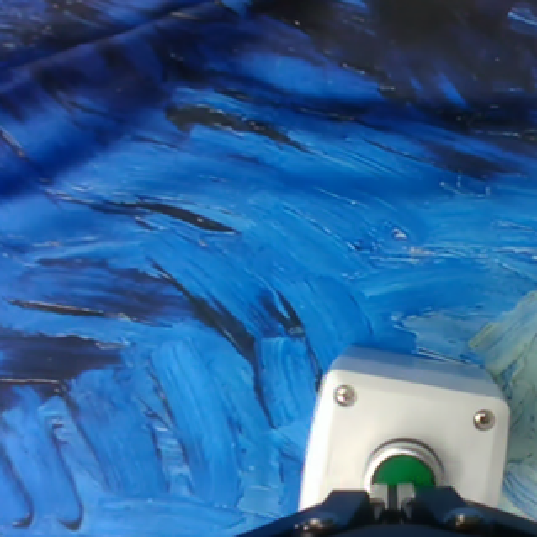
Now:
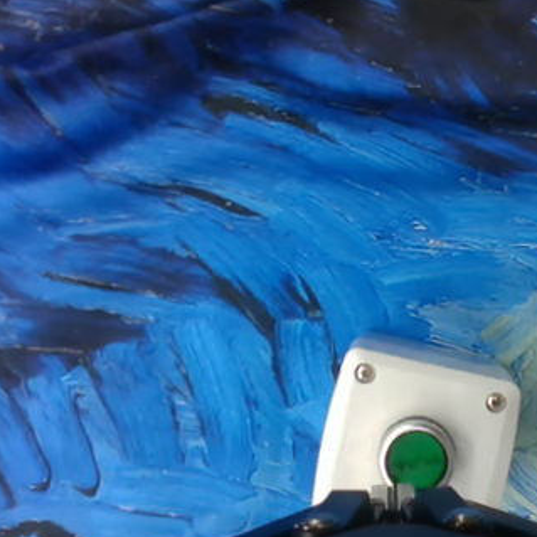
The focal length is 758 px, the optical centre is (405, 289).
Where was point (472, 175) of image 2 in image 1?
[451, 179]
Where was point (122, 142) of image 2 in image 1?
[86, 161]
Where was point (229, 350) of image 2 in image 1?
[209, 372]
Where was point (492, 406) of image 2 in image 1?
[480, 424]
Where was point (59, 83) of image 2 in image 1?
[18, 101]
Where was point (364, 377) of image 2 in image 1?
[345, 400]
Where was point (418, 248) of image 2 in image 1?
[399, 257]
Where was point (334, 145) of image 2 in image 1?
[306, 154]
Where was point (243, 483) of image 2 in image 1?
[230, 510]
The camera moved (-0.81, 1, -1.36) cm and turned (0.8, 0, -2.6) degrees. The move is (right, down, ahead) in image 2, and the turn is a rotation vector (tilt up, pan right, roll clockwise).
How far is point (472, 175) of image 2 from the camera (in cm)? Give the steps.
Match in image 1: (451, 179)
Lens distortion: small
Without the rotation = (451, 179) rotated by (-0.8, 0, 2.6) degrees = (456, 192)
Parallax in y = 192 - 175 = 17 px
Pixels from centre = 192 - 289 = -97 px
Depth = (focal length * move down - pixels from centre * move ahead) / parallax = (758 * 1 - (-97) * (-1.36)) / 17 = (758 - 131.92) / 17 = 626.08 / 17 = 36.8 cm
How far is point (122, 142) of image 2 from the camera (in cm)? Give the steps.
Match in image 1: (86, 161)
Lens distortion: small
Without the rotation = (86, 161) rotated by (-0.8, 0, 2.6) degrees = (93, 158)
Parallax in x = 93 - 122 = -29 px
Pixels from centre = 93 - 405 = -312 px
Depth = (focal length * move right - pixels from centre * move ahead) / parallax = (758 * (-0.81) - (-312) * (-1.36)) / (-29) = (-613.98 - 424.32) / (-29) = -1038.3 / (-29) = 35.8 cm
